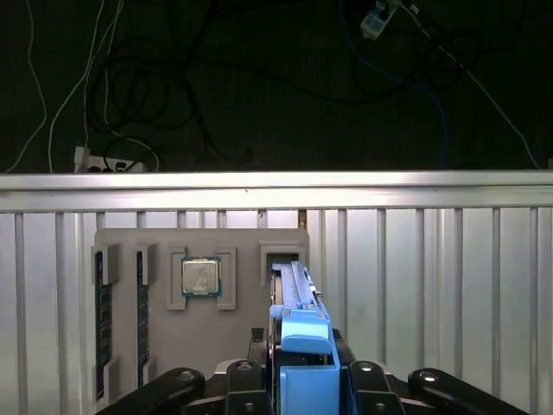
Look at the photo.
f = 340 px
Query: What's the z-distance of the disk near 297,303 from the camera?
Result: Approx. 16.6 centimeters.
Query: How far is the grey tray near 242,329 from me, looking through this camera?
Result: Approx. 33.2 centimeters.
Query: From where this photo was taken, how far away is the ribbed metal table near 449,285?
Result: Approx. 34.7 centimeters.
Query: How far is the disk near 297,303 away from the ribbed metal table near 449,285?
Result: Approx. 24.8 centimeters.
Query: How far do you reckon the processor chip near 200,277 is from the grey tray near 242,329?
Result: Approx. 6.7 centimeters.
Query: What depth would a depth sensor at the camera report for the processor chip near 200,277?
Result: Approx. 31.8 centimeters.
